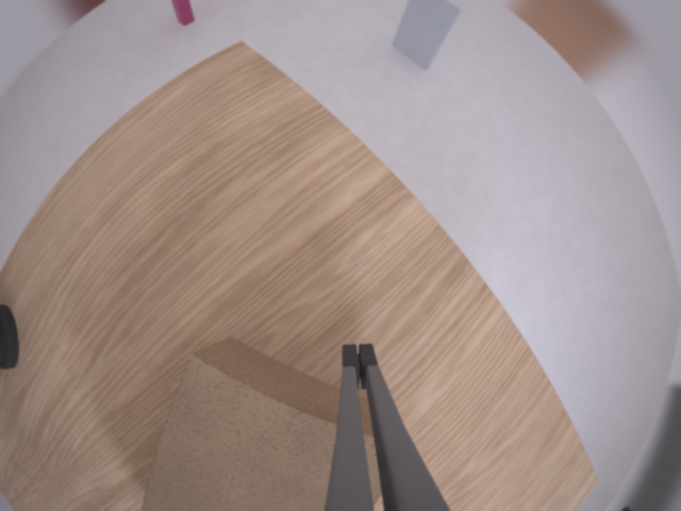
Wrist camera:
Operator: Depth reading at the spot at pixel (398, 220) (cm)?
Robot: ~24.0 centimetres.
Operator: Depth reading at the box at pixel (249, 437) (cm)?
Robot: ~11.4 centimetres.
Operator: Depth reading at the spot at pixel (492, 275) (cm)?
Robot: ~113.4 centimetres.
